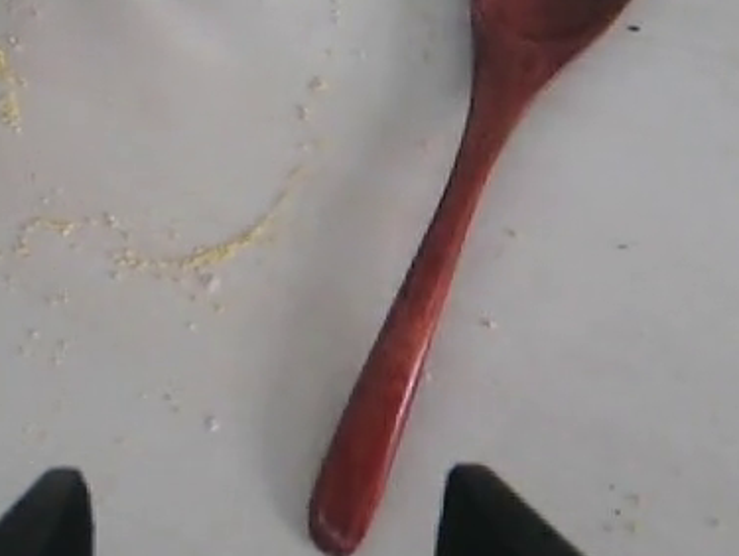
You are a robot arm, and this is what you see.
(1) how far away is the spoon seen at (452, 223) from the camera in this shot
Solution: It's about 240 mm away.
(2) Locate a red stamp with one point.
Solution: This photo doesn't show any red stamp.
